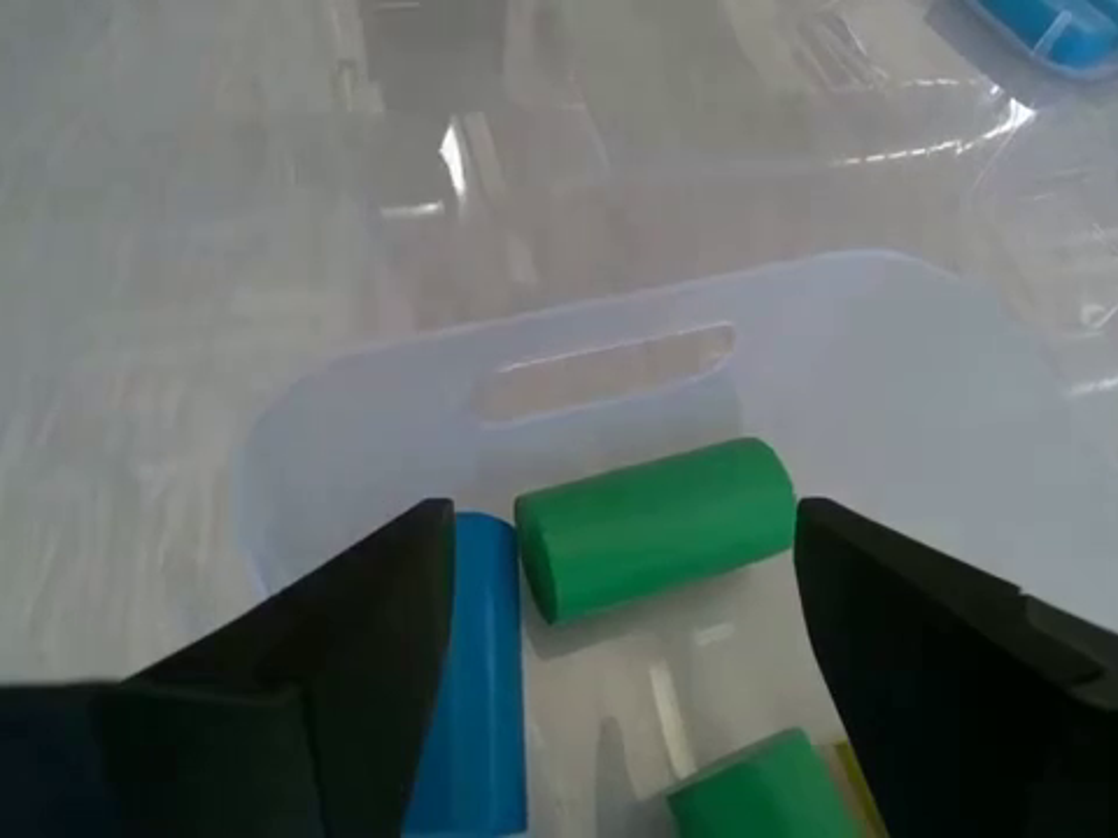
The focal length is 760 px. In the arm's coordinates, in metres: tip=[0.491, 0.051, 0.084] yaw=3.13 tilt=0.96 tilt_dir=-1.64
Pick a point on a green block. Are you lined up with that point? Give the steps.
Green block: pixel (765, 794)
Where the gripper would land if lowered vertically: (563, 695)
Gap right in the picture ≈ 0.034 m
Gap up in the picture ≈ -0.026 m
Picture right, in the arm's axes = (cos(yaw), sin(yaw)) = (cos(3.13), sin(3.13)) = (-1.000, 0.012)
Picture up, in the arm's axes = (-sin(yaw), cos(yaw)) = (-0.012, -1.000)
Move = gap right × picture right + gap up × picture up = 0.034 × (-1.000, 0.012) + (-0.026) × (-0.012, -1.000) = (-0.034, 0.026) m
New position = tip + move = (0.491, 0.051) + (-0.034, 0.026) = (0.457, 0.077) m
Distance to move = √((-0.034)² + 0.026²) = 0.043 m
Lined up (within 0.02 m)? 0.043 ≥ 0.02, so no
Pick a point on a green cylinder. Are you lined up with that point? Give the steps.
Green cylinder: pixel (655, 524)
Where the gripper would land if lowered vertically: (563, 695)
Gap right in the picture ≈ 0.017 m
Gap up in the picture ≈ 0.028 m
Picture right, in the arm's axes = (cos(yaw), sin(yaw)) = (cos(3.13), sin(3.13)) = (-1.000, 0.012)
Picture up, in the arm's axes = (-sin(yaw), cos(yaw)) = (-0.012, -1.000)
Move = gap right × picture right + gap up × picture up = 0.017 × (-1.000, 0.012) + 0.028 × (-0.012, -1.000) = (-0.017, -0.028) m
New position = tip + move = (0.491, 0.051) + (-0.017, -0.028) = (0.474, 0.023) m
Distance to move = √((-0.017)² + (-0.028)²) = 0.033 m
Lined up (within 0.02 m)? 0.033 ≥ 0.02, so no
